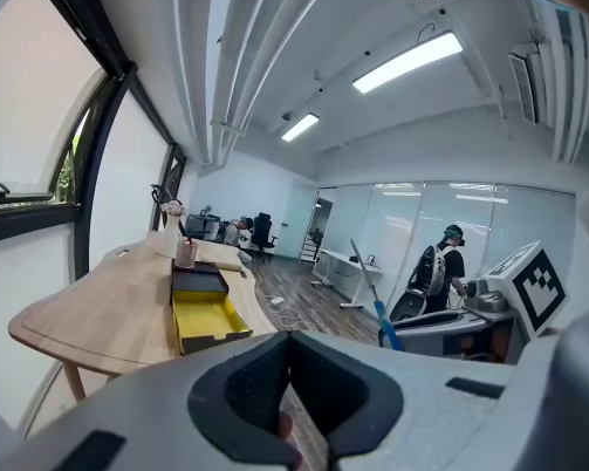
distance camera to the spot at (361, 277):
120.7 in
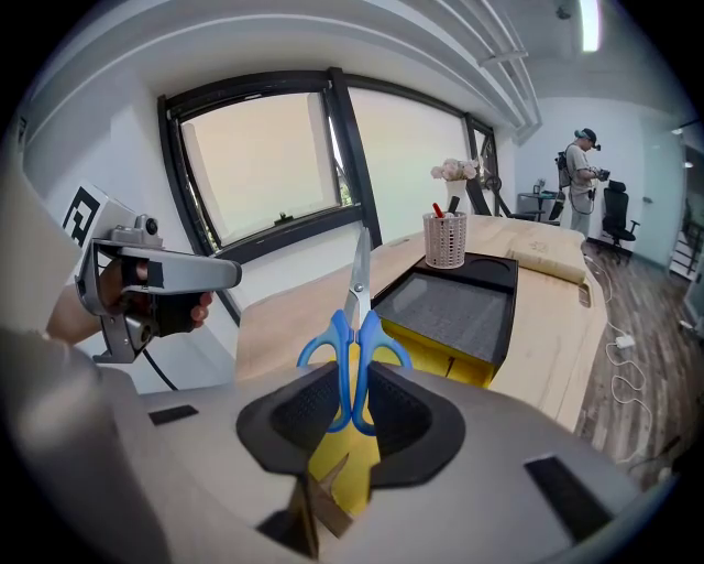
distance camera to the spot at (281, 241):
31.6 in
